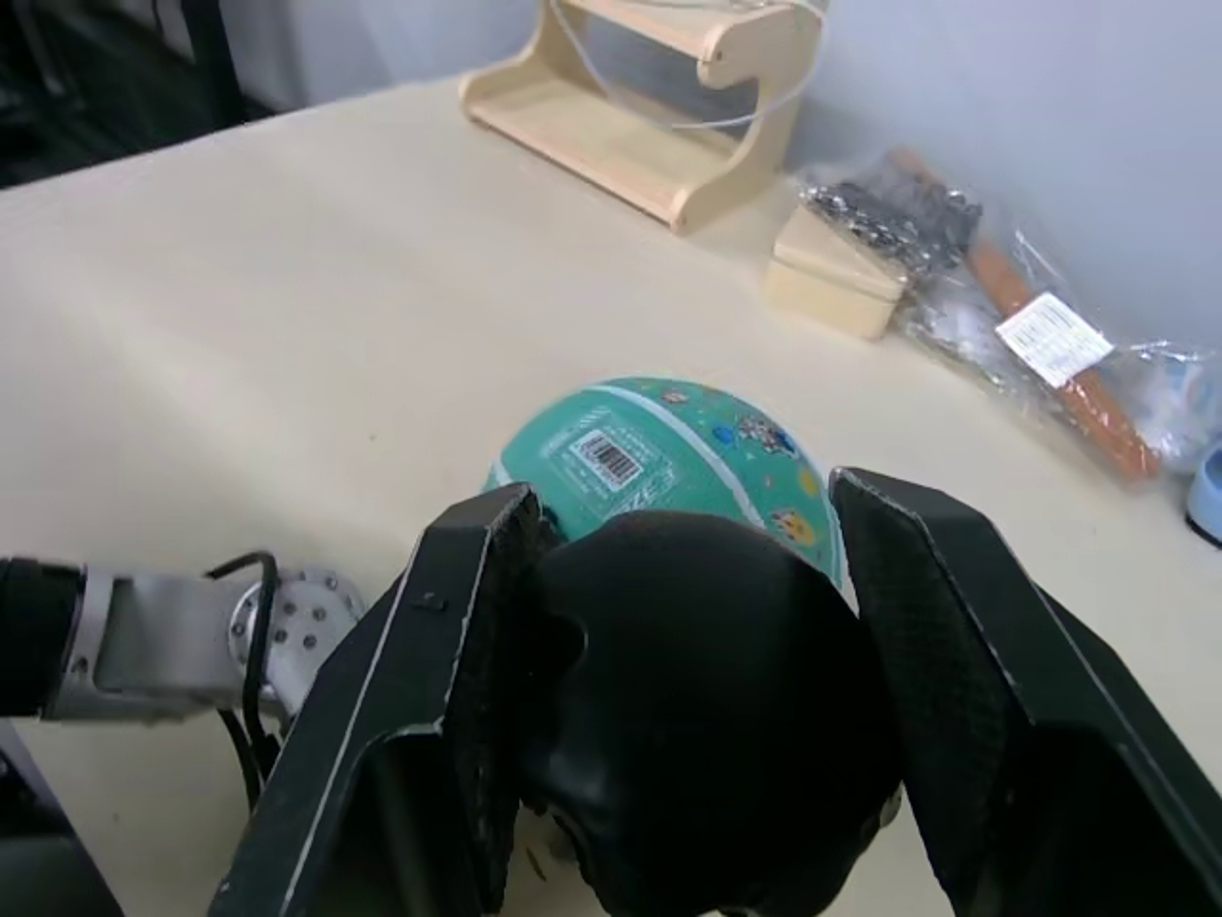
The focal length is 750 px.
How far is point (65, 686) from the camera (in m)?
0.276
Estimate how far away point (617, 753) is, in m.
0.067
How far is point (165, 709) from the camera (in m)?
0.300
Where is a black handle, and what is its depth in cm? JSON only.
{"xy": [709, 726], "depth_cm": 6.9}
